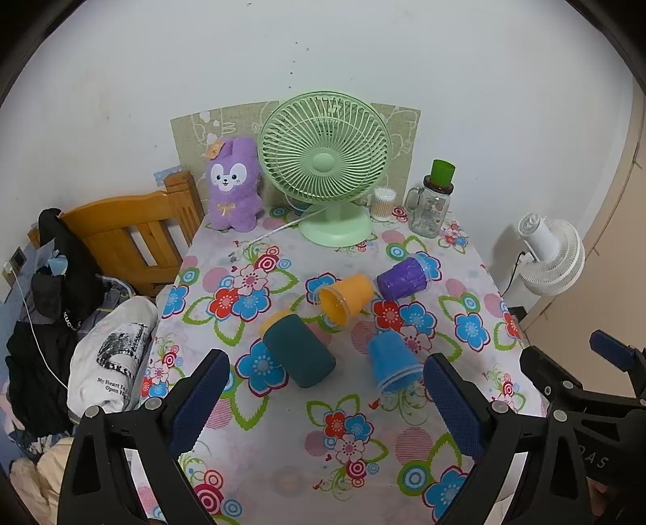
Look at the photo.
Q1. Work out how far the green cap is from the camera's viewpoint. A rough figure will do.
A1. 46 centimeters

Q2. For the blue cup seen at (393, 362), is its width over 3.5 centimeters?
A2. yes

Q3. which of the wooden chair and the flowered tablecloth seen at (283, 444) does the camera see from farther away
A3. the wooden chair

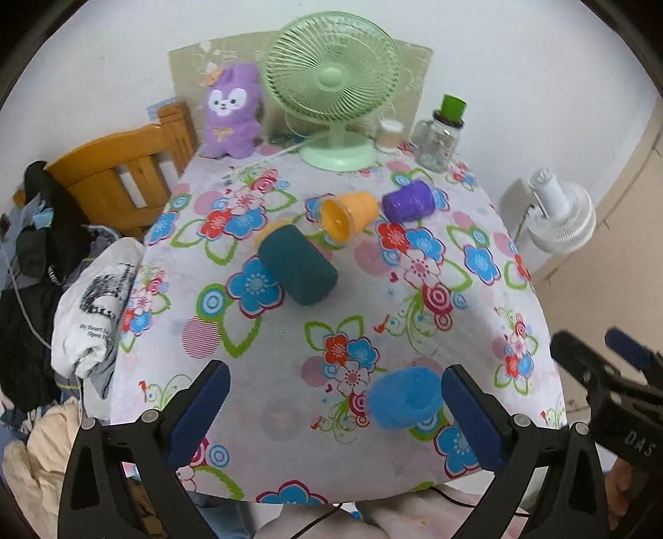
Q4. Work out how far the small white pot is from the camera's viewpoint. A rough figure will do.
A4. 51 centimeters

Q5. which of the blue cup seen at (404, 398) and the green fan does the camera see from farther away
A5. the green fan

